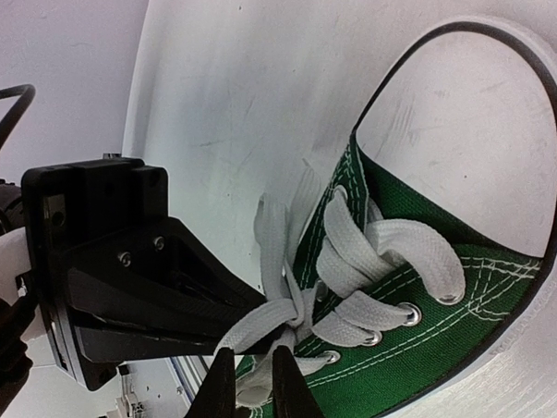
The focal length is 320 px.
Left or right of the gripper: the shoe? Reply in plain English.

Right, I think.

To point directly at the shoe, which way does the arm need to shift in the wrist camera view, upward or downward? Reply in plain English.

Should be up.

